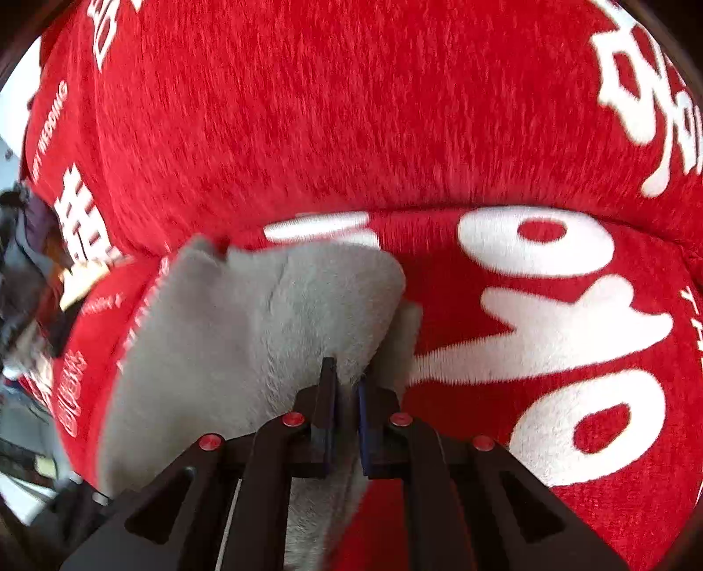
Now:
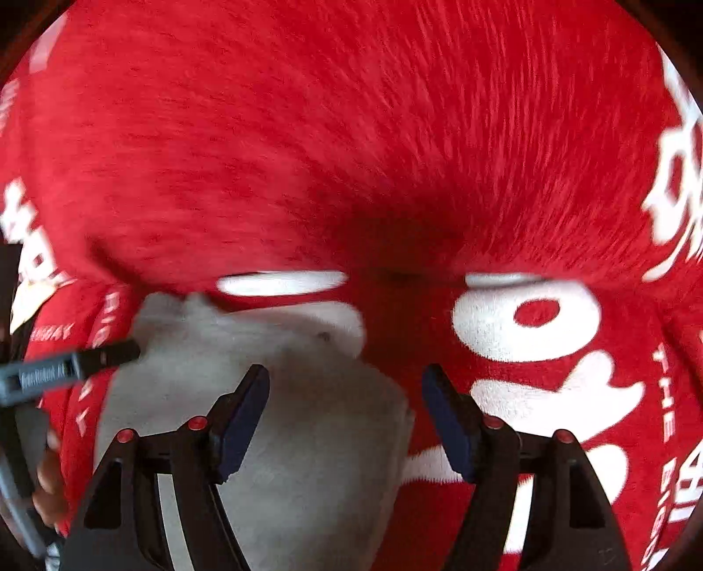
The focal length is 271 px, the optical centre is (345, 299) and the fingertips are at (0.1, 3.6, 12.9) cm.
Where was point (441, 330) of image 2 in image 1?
[449, 244]
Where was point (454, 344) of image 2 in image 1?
[462, 255]
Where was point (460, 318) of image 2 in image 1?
[465, 233]
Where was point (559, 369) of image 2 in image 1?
[574, 285]
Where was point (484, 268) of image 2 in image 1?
[483, 188]
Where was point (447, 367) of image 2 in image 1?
[454, 274]
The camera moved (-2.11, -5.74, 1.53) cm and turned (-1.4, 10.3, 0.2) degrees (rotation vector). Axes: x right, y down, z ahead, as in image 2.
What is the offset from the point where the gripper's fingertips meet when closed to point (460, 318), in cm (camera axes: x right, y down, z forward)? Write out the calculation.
In image 1: (465, 233)
Lens distortion: too large to triangulate
Depth ≈ 15.2 cm
Right of the camera ≈ 6.9 cm
Down from the camera ≈ 1.1 cm
Offset = (right, down, depth) - fingertips = (6.9, 1.1, 15.2) - (0.1, 3.6, 12.9) = (6.8, -2.5, 2.3) cm
Is that point where the fingertips would close? no
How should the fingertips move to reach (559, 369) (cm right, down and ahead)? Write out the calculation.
In image 1: (574, 285)
Lens distortion: too large to triangulate
Depth ≈ 12.9 cm
Right of the camera ≈ 13.7 cm
Down from the camera ≈ 4.4 cm
Offset = (right, down, depth) - fingertips = (13.7, 4.4, 12.9) - (0.1, 3.6, 12.9) = (13.6, 0.8, 0.0) cm
Is that point where the fingertips would close? no
